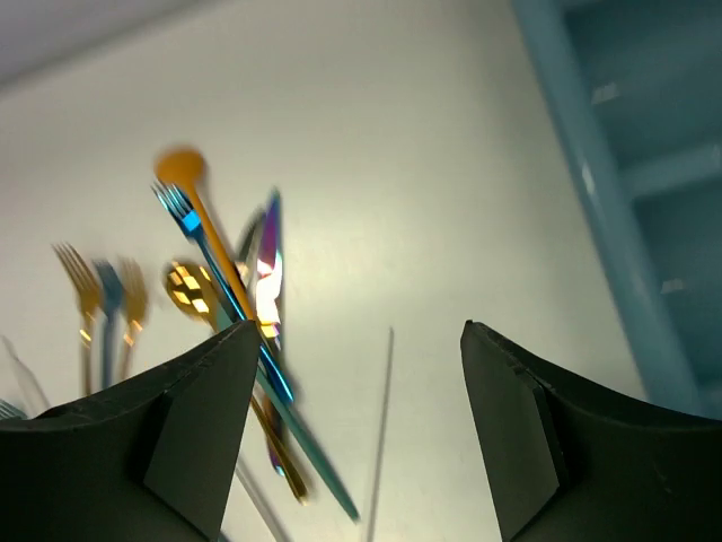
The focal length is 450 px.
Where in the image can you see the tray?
(632, 182)

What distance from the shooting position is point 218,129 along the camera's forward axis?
36.9 centimetres

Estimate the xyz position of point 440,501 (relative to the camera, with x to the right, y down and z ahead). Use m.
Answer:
(0.056, 0.156, 0.297)

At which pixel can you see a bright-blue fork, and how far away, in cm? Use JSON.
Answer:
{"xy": [192, 221], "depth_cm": 35.9}

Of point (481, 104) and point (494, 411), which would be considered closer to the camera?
point (494, 411)

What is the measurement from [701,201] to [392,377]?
0.705 ft

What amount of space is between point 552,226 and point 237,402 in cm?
24.1

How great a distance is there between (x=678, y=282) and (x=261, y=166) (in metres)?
0.297

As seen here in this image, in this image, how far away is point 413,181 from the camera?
320 millimetres

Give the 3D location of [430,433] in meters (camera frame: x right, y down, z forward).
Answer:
(0.050, 0.112, 0.302)

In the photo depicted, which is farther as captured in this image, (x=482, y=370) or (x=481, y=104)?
(x=481, y=104)

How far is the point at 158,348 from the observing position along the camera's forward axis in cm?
36.7

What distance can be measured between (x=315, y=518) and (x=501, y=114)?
0.316m

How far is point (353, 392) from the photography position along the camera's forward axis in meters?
0.319

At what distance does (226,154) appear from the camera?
364mm

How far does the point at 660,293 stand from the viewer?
195 millimetres

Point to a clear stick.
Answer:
[382, 429]

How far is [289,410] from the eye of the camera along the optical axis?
32.8 cm

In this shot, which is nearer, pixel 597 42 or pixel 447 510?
pixel 597 42

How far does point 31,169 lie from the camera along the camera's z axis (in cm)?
42.4

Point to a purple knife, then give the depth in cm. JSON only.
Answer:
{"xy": [269, 254], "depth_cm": 34.6}
